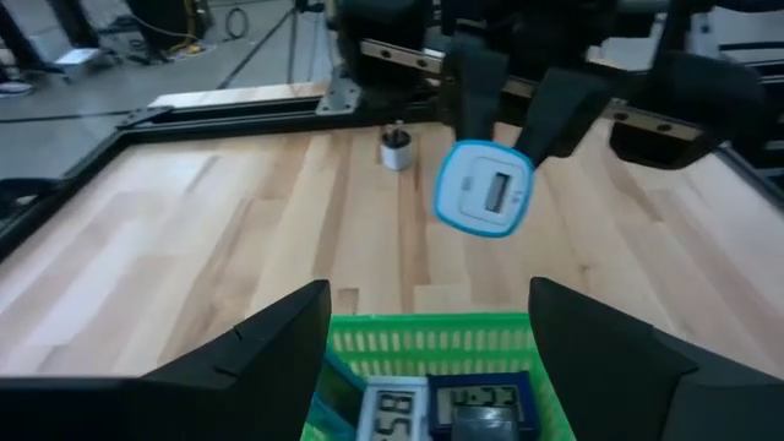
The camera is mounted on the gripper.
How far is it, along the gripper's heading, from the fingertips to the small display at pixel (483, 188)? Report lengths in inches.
0.9 in from the fingertips.

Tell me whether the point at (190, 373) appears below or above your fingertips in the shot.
In the shot, the point at (190, 373) is below the fingertips.

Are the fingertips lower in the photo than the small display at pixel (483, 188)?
Yes.

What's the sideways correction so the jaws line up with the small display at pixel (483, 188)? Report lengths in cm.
I'd say 1.7 cm to the right.

